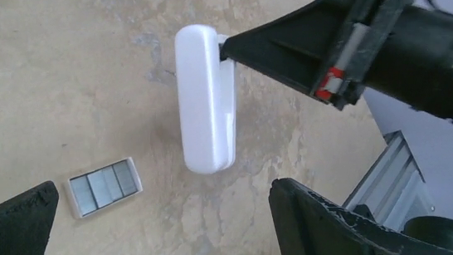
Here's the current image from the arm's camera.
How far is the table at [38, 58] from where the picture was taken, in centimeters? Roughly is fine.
Approximately 28 cm.
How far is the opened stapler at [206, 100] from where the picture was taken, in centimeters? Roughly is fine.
Approximately 24 cm.
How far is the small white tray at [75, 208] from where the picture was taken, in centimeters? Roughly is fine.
Approximately 26 cm.
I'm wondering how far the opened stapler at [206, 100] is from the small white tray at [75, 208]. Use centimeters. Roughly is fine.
Approximately 12 cm.
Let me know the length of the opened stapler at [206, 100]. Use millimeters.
Approximately 99 mm.
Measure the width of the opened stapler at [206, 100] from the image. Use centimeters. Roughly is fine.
Approximately 4 cm.
